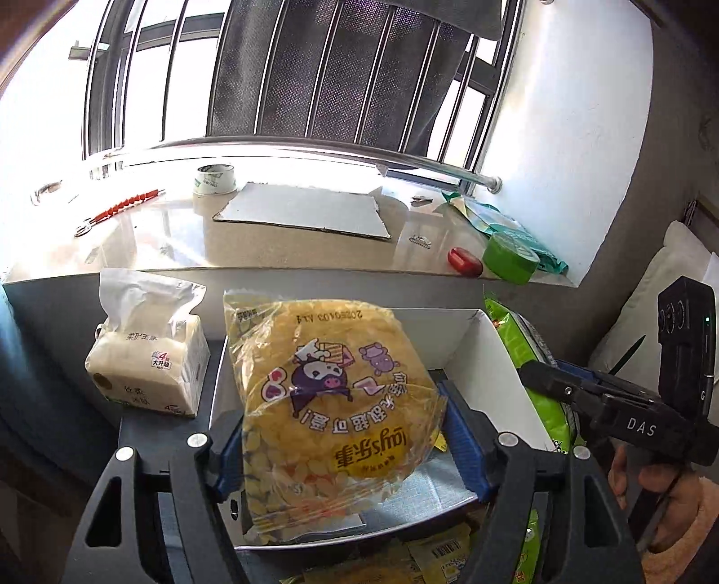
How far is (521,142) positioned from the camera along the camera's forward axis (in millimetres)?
616

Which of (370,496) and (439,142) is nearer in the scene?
(370,496)

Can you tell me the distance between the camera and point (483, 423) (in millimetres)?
82

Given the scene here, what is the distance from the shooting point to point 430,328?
1.048 ft

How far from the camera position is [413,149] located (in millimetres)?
669

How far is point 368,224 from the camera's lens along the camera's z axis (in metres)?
0.44

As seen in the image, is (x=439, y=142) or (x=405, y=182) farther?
(x=405, y=182)

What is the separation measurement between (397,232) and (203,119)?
54.0 cm

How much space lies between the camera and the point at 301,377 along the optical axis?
0.09 meters

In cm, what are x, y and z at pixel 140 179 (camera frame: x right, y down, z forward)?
(-51.0, -31.3, 45.7)

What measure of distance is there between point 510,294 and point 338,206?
0.35m

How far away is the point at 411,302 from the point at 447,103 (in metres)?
0.62

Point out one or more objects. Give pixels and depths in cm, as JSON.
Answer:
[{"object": "yellow snack bag", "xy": [333, 395], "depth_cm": 8.8}, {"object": "cardboard sheet", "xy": [306, 216], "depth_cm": 42.2}, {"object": "open white box", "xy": [490, 355], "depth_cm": 30.3}, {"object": "tissue pack", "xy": [148, 360], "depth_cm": 21.2}]

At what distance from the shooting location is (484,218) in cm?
59.1

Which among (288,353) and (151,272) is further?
(151,272)

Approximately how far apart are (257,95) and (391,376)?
690mm

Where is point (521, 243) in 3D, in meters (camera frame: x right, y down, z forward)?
(0.315, -0.127, 0.441)

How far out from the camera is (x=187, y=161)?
0.54 meters
